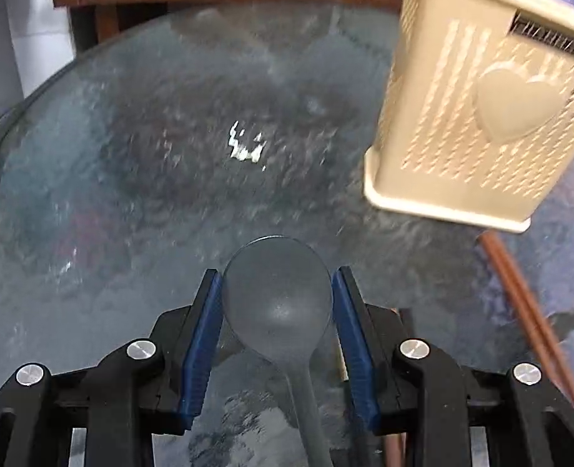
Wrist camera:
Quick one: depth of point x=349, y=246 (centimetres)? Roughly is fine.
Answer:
23
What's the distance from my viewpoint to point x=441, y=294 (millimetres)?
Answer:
218
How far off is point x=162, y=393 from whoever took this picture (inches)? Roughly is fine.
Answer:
3
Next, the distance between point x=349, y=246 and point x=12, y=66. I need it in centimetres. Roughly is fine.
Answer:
90
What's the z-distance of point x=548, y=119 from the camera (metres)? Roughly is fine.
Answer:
0.18
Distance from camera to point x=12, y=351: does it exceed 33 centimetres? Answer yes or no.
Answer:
No
